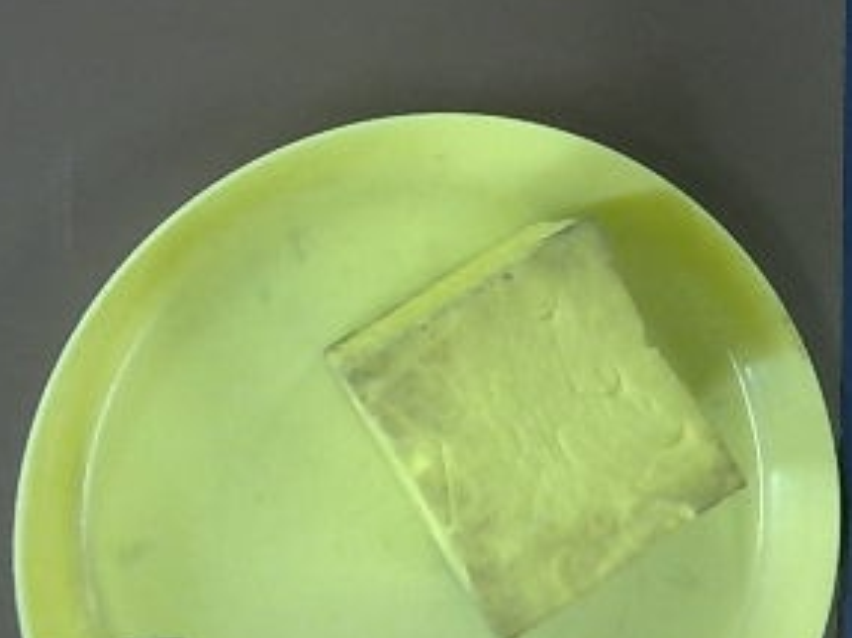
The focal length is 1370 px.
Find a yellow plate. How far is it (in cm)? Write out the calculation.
Pixel: (209, 502)
Edges: (22, 489), (835, 489)
Apparent span = 835 - 22 = 813 px
Actual span ≈ 18.3 cm
Depth = focal length × actual span / apparent span = 1370 × 18.3 / 813 = 30.8 cm
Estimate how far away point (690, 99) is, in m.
0.337
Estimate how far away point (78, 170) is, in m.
0.307
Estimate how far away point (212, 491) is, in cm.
30.7
